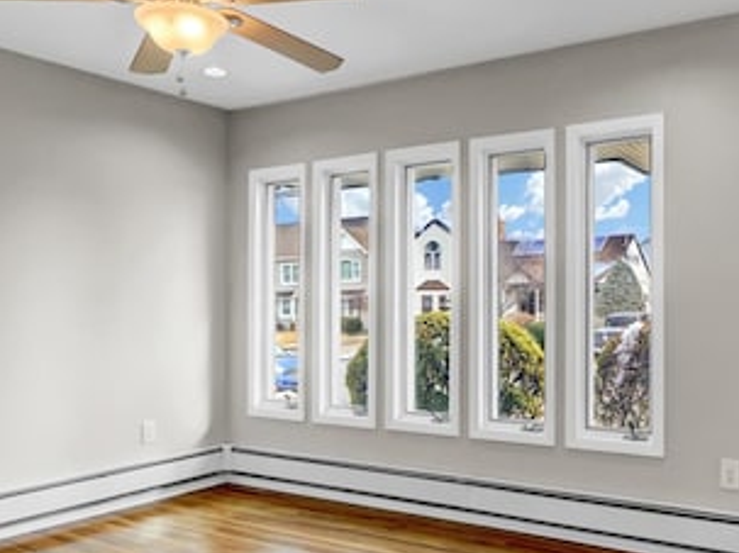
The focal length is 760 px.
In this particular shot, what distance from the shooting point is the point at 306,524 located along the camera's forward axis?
4.53 metres

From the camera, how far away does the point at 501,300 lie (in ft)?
14.6

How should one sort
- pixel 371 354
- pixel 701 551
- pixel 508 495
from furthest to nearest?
pixel 371 354 > pixel 508 495 > pixel 701 551

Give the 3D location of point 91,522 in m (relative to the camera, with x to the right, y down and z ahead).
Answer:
(-1.60, 1.47, 4.83)

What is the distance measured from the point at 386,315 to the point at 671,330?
1.89 m

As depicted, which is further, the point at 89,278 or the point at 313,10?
the point at 89,278

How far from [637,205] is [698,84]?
70 cm

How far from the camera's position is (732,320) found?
3.44 meters

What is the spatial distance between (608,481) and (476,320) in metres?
1.20

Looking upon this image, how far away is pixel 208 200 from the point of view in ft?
18.9

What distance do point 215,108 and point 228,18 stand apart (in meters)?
2.78

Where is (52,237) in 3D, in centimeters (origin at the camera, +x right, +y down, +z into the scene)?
(-181, -22, 488)

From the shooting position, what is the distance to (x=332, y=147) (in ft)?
17.2

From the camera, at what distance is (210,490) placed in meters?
5.52

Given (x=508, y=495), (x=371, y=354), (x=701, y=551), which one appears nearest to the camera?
(x=701, y=551)

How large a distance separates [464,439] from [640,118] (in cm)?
210

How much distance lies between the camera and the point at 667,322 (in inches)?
144

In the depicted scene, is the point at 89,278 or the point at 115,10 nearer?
the point at 115,10

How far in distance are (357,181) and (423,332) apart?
1.16 metres

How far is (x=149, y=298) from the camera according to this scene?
5.36 meters

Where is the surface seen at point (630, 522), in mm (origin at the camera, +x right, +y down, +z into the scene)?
(1340, 1268, 3691)

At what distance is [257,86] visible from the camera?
5.16 metres

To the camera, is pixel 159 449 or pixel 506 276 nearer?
pixel 506 276
